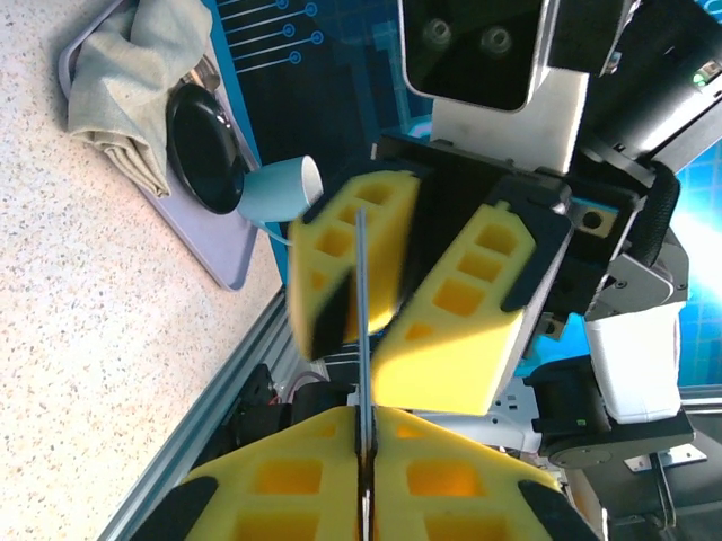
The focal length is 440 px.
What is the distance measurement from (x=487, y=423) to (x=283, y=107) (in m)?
0.536

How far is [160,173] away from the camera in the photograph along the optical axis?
391mm

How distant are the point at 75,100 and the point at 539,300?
368mm

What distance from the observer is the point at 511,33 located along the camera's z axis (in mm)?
118

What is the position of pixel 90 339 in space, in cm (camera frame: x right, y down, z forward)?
(-21.2, 5.5, 34.2)

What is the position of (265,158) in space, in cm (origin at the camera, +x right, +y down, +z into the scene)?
(-15.6, -18.3, 71.8)

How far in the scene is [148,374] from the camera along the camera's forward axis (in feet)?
1.305

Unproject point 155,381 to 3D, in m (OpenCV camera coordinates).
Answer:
(-0.191, 0.104, 0.405)

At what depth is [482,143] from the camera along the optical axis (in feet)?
0.510

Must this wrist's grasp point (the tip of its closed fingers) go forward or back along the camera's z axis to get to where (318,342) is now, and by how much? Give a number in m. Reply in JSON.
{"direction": "forward", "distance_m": 0.024}

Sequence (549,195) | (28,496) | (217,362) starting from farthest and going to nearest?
(217,362), (28,496), (549,195)

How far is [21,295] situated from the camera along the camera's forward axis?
0.293 meters

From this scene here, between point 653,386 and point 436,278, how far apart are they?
333 mm

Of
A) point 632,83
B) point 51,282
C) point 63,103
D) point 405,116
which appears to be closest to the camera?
point 632,83

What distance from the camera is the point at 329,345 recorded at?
123mm

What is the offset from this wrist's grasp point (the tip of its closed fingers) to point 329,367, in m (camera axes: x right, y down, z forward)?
(-0.061, 0.157, 0.762)

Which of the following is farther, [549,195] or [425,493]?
[549,195]

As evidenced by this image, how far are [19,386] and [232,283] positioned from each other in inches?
11.15

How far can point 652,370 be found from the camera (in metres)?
0.332

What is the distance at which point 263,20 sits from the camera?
63.8 cm

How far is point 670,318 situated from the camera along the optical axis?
282 mm

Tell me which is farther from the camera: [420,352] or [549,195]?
[549,195]

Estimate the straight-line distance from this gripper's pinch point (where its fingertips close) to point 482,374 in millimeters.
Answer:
33

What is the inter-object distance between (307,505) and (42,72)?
403 millimetres

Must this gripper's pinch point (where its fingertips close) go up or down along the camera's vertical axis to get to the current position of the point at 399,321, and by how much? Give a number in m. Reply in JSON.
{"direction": "up", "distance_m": 0.022}

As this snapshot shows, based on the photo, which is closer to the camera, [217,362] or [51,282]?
[51,282]

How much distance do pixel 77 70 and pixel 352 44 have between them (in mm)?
396
